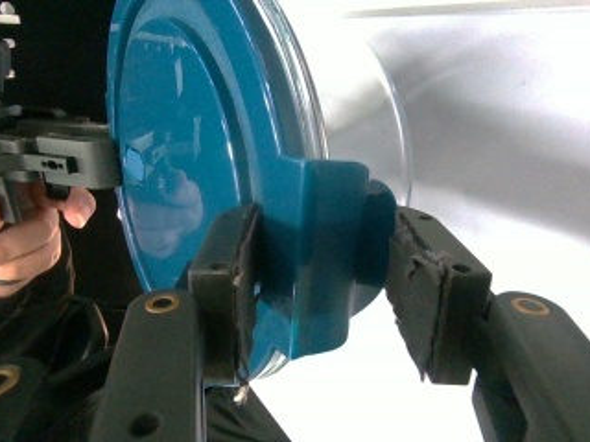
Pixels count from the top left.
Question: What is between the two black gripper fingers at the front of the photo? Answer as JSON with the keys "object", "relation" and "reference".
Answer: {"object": "clip tab of the blue lid", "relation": "between", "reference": "the two black gripper fingers"}

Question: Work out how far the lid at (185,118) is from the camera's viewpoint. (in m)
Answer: 0.134 m

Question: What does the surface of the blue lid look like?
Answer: It is smooth and glossy, with curved raised ridges that follow its rim and bright reflections.

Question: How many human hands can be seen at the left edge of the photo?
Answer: One human hand can be seen at the left edge.

